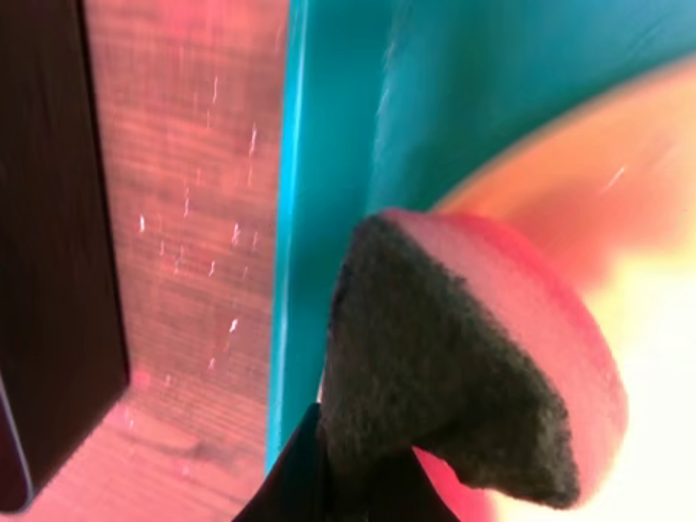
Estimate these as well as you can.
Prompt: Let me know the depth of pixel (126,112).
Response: 122 mm

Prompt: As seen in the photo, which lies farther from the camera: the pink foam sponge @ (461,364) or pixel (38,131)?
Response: Pixel (38,131)

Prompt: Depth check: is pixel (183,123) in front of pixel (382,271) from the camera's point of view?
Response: Nope

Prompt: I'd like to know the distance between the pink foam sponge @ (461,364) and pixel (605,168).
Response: 46 mm

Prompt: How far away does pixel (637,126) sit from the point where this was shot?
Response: 81 mm

